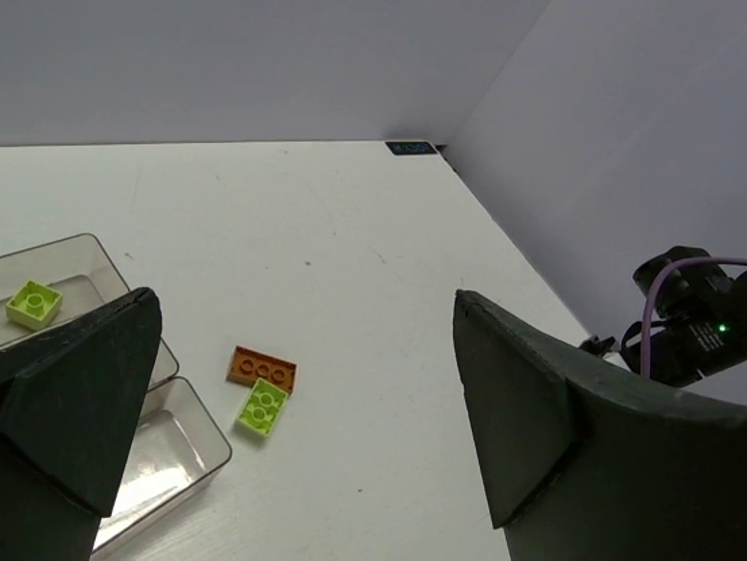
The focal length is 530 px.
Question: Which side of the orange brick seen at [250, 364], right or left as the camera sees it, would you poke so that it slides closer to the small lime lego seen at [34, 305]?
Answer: Right.

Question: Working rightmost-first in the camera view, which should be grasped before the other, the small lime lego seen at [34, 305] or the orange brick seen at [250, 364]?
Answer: The orange brick.

